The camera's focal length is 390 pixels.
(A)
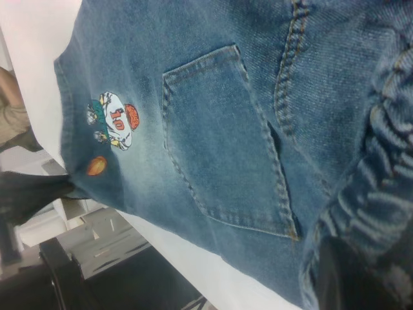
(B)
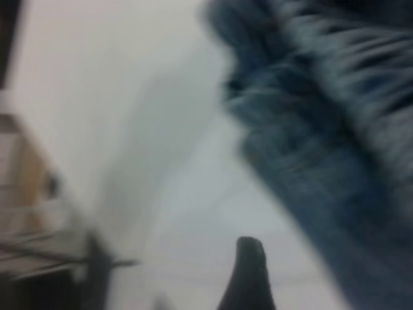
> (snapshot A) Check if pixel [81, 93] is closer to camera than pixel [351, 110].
no
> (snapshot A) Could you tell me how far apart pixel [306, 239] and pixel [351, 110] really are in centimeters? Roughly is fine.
That's roughly 9 cm.
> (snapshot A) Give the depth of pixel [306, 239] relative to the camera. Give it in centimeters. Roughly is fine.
It's about 23 cm away.
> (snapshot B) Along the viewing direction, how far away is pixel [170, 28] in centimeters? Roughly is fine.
Pixel [170, 28] sits about 34 cm away.
